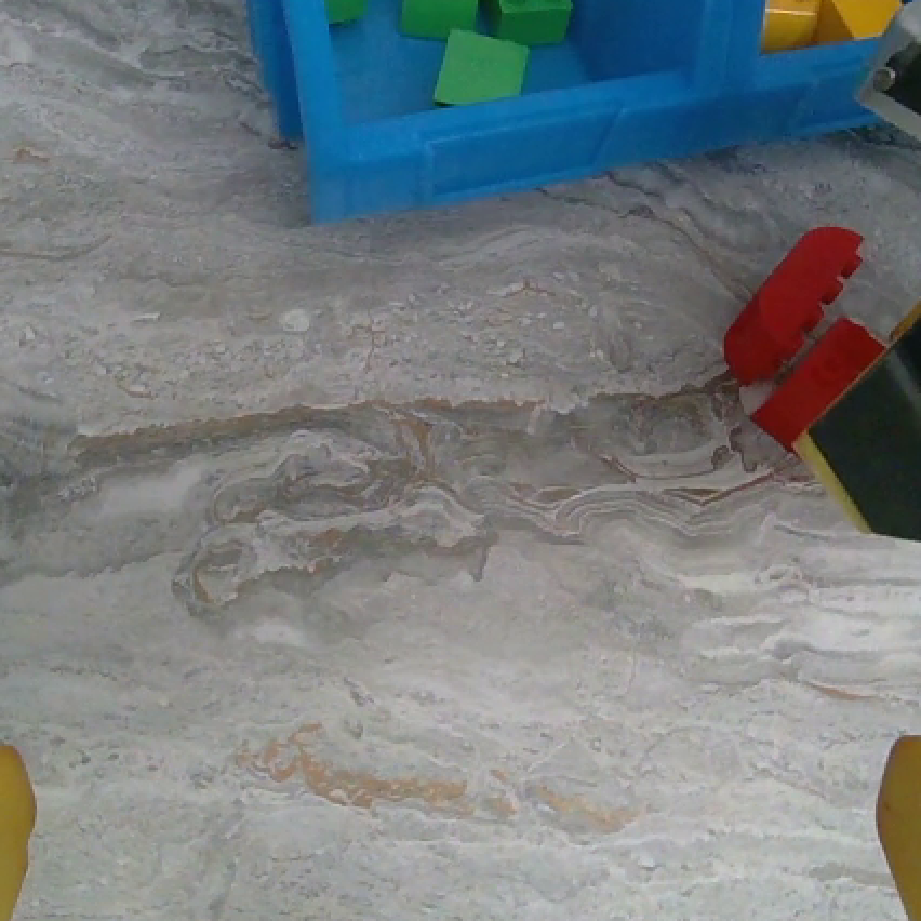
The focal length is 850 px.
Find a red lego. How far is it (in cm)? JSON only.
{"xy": [770, 329], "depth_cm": 29.9}
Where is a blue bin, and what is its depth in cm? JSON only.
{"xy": [660, 74], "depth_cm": 30.0}
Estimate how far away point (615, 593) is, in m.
0.291
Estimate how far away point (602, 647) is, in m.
0.284
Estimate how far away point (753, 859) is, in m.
0.264
